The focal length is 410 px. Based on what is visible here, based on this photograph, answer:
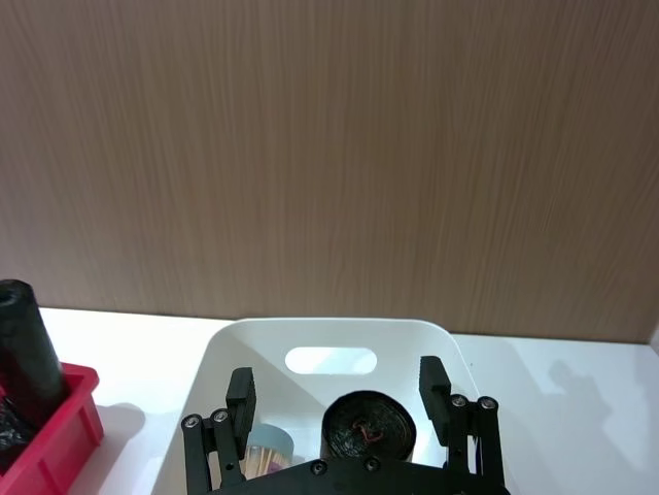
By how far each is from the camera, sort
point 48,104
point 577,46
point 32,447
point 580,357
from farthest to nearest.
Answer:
point 580,357 > point 48,104 > point 577,46 > point 32,447

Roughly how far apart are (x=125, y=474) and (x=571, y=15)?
1.762ft

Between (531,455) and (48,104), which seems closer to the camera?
(531,455)

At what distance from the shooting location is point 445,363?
0.33m

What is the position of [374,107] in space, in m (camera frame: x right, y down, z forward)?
(0.044, -0.133, 0.383)

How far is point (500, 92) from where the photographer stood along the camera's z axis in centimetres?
36.7

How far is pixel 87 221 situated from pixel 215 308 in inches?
7.17

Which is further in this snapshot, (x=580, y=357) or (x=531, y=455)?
(x=580, y=357)

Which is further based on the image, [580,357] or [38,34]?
[580,357]

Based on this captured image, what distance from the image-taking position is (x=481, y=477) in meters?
0.11

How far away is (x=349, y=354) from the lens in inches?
13.94

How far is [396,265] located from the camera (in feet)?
1.53

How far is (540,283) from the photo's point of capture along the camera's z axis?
0.46m

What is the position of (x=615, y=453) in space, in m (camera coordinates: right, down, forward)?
(0.262, 0.187, 0.366)

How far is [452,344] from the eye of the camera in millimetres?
320

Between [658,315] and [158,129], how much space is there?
0.59m

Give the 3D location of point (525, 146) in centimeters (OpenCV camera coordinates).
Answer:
(19.1, -9.8, 38.9)

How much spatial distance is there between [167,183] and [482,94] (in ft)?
1.08

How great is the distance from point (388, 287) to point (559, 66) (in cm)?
27.6

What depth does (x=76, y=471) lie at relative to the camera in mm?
335

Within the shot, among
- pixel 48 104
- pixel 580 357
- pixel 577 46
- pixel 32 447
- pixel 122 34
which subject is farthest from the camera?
pixel 580 357

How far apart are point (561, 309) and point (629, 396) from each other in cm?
10.7

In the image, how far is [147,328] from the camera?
1.668ft
